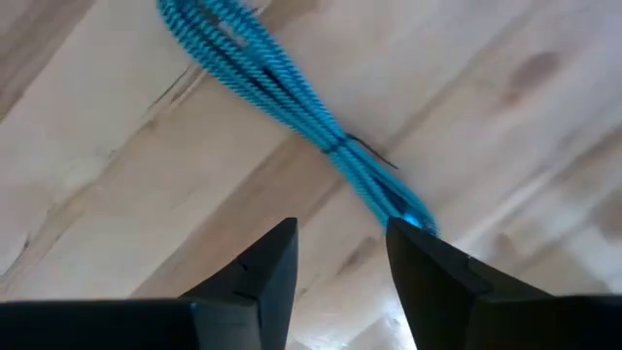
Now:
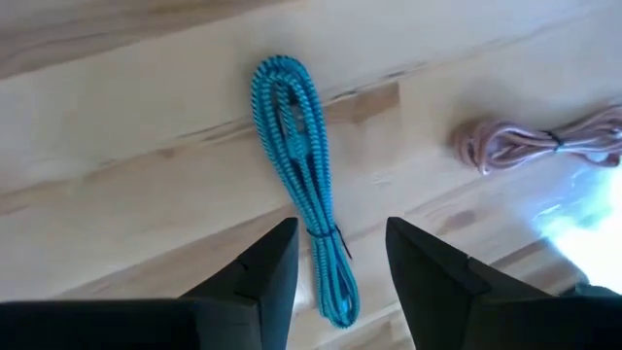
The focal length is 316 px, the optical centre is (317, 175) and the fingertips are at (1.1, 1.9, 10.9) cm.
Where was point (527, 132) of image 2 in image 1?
out of view
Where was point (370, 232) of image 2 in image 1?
[411, 131]
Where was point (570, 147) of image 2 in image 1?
out of view
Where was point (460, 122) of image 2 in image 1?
out of view
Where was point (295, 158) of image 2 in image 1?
[254, 77]
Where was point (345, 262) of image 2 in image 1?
[385, 171]
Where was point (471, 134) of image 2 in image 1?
out of view
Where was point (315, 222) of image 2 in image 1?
[316, 136]
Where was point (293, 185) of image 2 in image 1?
[267, 104]
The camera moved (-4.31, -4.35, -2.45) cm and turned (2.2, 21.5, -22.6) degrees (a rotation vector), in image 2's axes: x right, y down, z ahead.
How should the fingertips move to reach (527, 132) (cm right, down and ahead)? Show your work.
In image 1: out of view, so can't triangulate
Depth ≈ 18.5 cm
Right of the camera = (x − centre x) × depth ÷ focal length = (527 − 317) × 18.5 ÷ 316 = 12.3 cm
Down from the camera = (y − centre y) × depth ÷ focal length = (132 − 175) × 18.5 ÷ 316 = -2.5 cm
Offset = (right, down, depth) − fingertips = (12.3, -2.5, 18.5) − (1.1, 1.9, 10.9) = (11.2, -4.4, 7.6) cm
Between the fingers? no
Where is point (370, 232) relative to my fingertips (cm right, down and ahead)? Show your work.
In image 1: (411, 131)
Lens distortion: small
With the camera's turn undone = (411, 131) rotated by (-2.2, -21.5, 22.6) degrees = (299, 160)
Disparity in y = 160 − 232 = -72 px
Pixels from centre = 160 − 175 = -15 px
Depth = (focal length × move down − pixels from centre × move ahead) ÷ disparity = (316 × (-4.35) − (-15) × (-2.45)) ÷ (-72) = (-1374.6 − 36.75) ÷ (-72) = -1411.35 ÷ (-72) = 19.6 cm
Right of the camera = (x − centre x) × depth ÷ focal length = (370 − 317) × 19.6 ÷ 316 = 3.3 cm
Down from the camera = (y − centre y) × depth ÷ focal length = (232 − 175) × 19.6 ÷ 316 = 3.5 cm
Offset = (right, down, depth) − fingertips = (3.3, 3.5, 19.6) − (1.1, 1.9, 10.9) = (2.2, 1.6, 8.7) cm
Between the fingers? no
